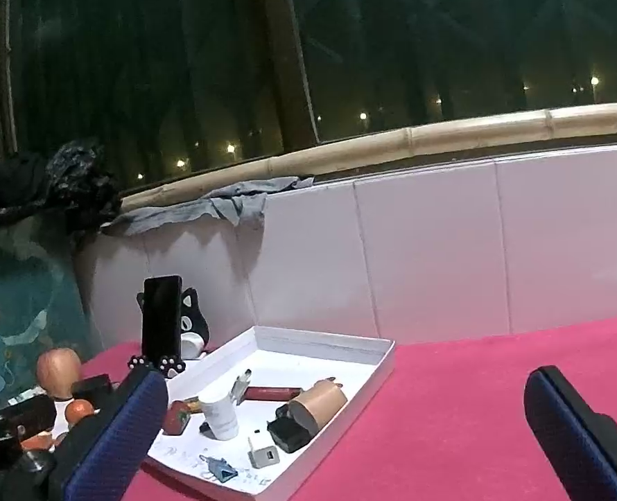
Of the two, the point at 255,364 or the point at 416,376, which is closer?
the point at 416,376

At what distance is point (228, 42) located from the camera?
2.565 feet

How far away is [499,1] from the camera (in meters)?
0.64

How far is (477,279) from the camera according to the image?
559 mm

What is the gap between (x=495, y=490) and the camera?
298 mm

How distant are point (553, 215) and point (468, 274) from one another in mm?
145

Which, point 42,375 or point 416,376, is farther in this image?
point 42,375

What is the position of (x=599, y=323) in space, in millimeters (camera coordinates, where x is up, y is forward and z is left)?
(-107, 499, -410)

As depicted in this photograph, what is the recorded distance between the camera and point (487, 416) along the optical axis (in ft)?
1.32

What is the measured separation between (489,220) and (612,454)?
0.51 m

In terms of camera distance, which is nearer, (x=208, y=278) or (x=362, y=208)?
(x=362, y=208)

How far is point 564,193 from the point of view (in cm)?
49.3

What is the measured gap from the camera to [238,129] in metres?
0.82

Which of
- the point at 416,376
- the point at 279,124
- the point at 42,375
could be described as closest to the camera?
the point at 416,376

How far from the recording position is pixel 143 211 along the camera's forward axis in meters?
0.72

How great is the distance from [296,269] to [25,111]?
99.1 centimetres

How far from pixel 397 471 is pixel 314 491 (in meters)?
0.08

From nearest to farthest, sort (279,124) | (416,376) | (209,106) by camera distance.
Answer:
(416,376) → (279,124) → (209,106)

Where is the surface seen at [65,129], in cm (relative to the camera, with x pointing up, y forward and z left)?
(31.3, 96.6, 64.9)

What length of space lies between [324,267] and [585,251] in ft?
1.25

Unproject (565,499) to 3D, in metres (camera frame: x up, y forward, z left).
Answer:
(-0.207, 0.258, -0.204)

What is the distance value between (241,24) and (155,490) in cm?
80.1

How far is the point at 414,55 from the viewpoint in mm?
707
